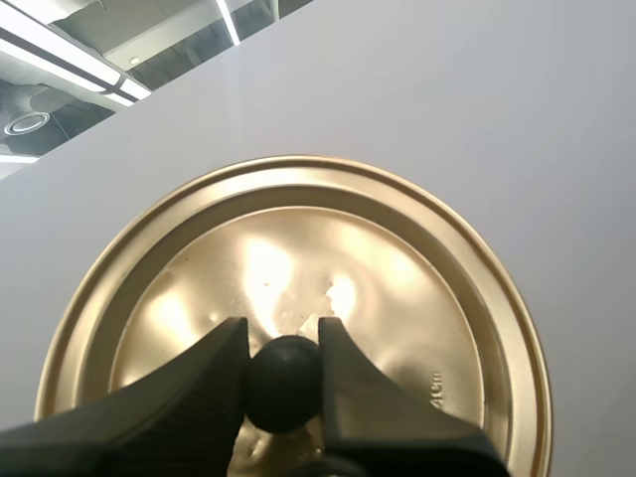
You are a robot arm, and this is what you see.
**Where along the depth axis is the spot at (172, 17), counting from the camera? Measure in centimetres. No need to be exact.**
62

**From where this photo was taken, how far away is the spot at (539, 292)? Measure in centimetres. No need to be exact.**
20

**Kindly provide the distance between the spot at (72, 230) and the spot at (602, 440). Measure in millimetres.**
296

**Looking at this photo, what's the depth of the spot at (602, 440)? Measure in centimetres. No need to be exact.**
17

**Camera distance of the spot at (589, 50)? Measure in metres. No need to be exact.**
0.24

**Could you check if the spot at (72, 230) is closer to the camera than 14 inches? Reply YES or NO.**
YES.

